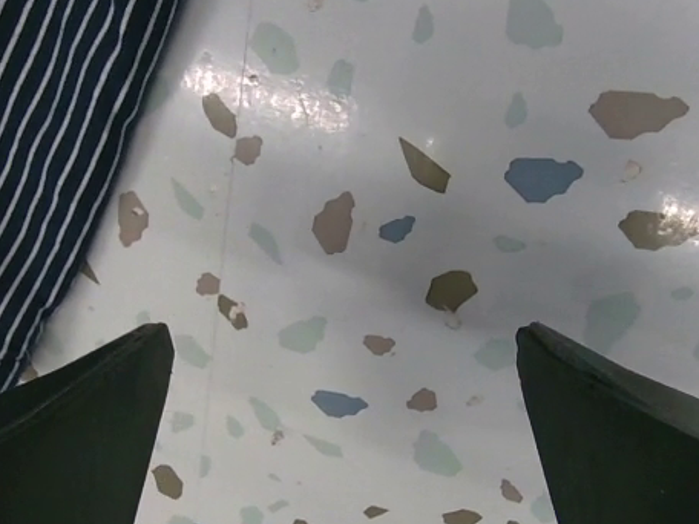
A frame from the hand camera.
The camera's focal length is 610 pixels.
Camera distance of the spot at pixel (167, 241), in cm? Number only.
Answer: 20.2
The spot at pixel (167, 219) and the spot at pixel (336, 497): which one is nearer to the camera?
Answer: spot at pixel (167, 219)
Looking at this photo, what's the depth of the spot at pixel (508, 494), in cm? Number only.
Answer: 20.4
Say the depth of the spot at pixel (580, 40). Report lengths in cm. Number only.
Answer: 14.1
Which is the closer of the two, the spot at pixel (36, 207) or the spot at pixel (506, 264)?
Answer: spot at pixel (506, 264)
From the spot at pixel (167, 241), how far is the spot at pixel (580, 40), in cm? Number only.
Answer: 13.8
